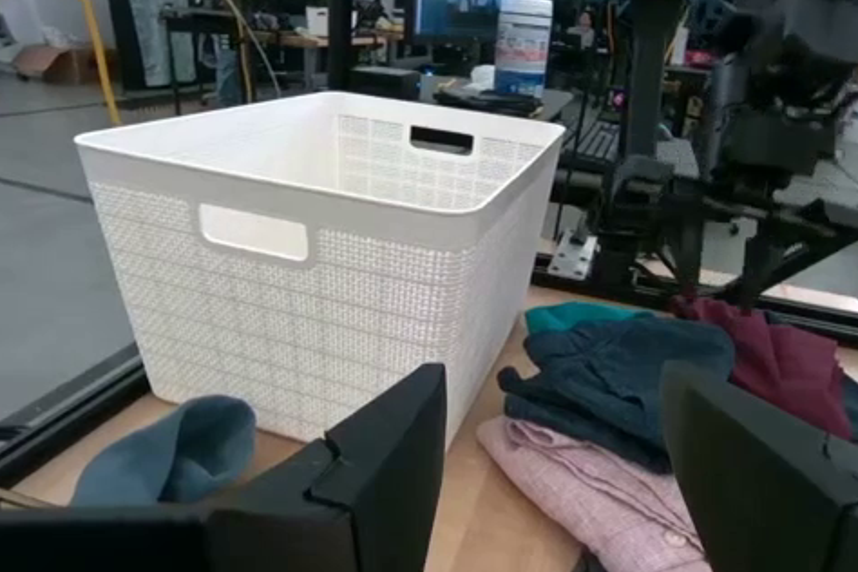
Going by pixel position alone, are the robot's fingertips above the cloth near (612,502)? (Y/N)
Y
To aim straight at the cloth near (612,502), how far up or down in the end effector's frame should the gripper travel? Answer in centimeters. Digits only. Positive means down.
21.4
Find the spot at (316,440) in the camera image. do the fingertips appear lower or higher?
higher
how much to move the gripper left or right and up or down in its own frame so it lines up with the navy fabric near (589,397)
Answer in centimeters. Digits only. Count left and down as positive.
(-5.8, 17.4)
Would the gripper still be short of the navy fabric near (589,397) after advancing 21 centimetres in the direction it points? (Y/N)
Y
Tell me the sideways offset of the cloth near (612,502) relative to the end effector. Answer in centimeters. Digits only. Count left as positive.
-6.6
